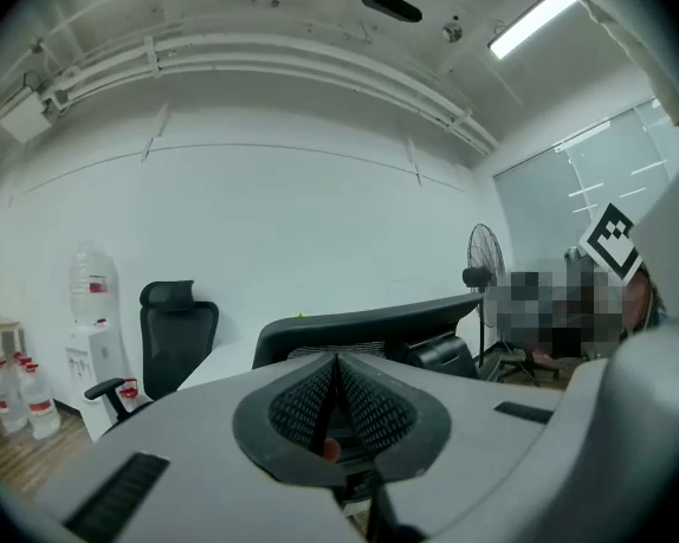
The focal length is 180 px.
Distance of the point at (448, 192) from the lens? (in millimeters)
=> 1972
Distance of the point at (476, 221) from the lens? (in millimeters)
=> 2115
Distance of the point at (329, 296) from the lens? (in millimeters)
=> 1235
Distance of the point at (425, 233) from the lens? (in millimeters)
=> 1666
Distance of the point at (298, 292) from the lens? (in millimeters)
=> 1164
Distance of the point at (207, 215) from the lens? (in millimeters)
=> 1010
